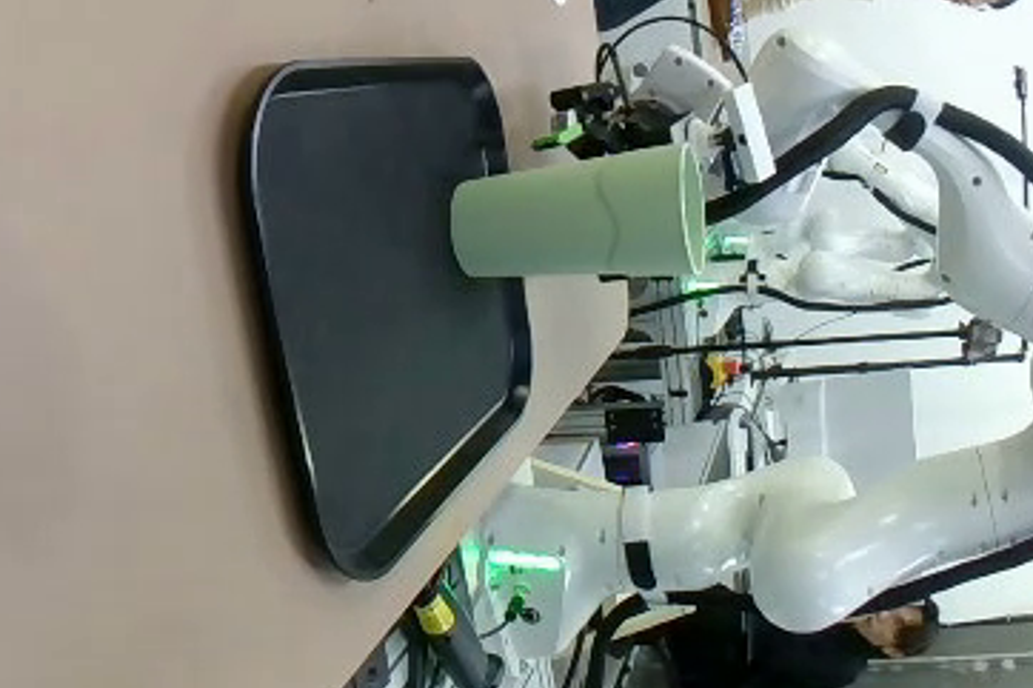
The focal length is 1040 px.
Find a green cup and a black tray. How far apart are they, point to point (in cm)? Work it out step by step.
Green cup: at (609, 215), depth ≈ 63.0 cm
Black tray: at (400, 355), depth ≈ 59.7 cm
Gap in the image plane ≈ 15.0 cm
Depth gap = 63.0 - 59.7 = 3.3 cm
Distance = √(gap in the image plane² + depth gap²) = √(15.0² + 3.3²) = 15.4 cm
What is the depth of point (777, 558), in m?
0.970
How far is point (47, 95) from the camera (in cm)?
31.5
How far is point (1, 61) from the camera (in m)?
0.292
